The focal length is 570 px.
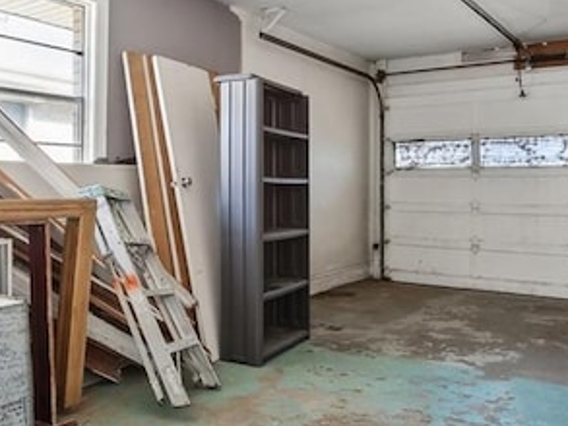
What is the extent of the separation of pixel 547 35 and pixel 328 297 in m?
3.62

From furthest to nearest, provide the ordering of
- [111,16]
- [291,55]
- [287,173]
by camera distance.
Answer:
[291,55], [287,173], [111,16]

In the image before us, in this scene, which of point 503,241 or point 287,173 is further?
point 503,241

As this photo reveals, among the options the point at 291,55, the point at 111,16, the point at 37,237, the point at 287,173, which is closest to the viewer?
the point at 37,237

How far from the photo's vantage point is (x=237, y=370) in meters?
3.68

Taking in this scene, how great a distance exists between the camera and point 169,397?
2.98 m

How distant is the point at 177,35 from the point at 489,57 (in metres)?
3.87

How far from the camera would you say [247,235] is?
3803mm

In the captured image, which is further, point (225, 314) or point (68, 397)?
point (225, 314)

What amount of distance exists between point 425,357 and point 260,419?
1.54 meters

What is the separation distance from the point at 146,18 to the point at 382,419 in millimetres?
3140

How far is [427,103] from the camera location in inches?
272

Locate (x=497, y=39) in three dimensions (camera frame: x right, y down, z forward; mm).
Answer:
(2308, -1896, 6116)

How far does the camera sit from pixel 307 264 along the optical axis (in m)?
4.51

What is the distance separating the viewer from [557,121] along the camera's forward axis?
20.4 feet

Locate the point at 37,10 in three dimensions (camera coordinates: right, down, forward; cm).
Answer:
(-160, -132, 355)

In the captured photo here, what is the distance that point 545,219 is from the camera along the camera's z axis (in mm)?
6351

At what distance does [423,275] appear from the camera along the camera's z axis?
7031 millimetres

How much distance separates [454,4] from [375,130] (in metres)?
2.48

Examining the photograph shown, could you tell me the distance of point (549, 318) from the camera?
5.28m

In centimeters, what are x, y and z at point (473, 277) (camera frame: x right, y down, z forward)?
(220, 74, 673)

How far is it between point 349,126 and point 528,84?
6.69 ft

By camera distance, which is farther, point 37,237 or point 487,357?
point 487,357
